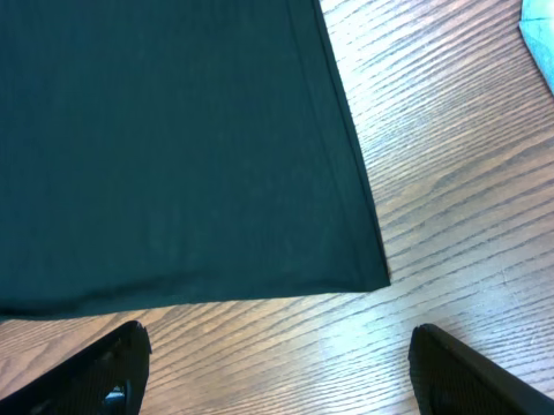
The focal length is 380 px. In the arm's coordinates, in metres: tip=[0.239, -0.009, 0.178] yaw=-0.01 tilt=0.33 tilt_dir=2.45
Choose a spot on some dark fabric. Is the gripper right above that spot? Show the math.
Dark fabric: pixel (139, 173)
Spot straight below the gripper: (345, 197)
Error right in the picture ≈ -0.174 m
Error up in the picture ≈ 0.010 m
Picture right, in the arm's axes = (cos(yaw), sin(yaw)) = (cos(-0.01), sin(-0.01)) = (1.000, -0.010)
Picture up, in the arm's axes = (-sin(yaw), cos(yaw)) = (0.010, 1.000)
Move = error right × picture right + error up × picture up = -0.174 × (1.000, -0.010) + 0.010 × (0.010, 1.000) = (-0.174, 0.012) m
Goal = tip + move = (0.239, -0.009) + (-0.174, 0.012) = (0.065, 0.003) m
Distance to move = √((-0.174)² + 0.012²) = 0.174 m
Lined up (within 0.02 m)? 0.174 ≥ 0.02, so no
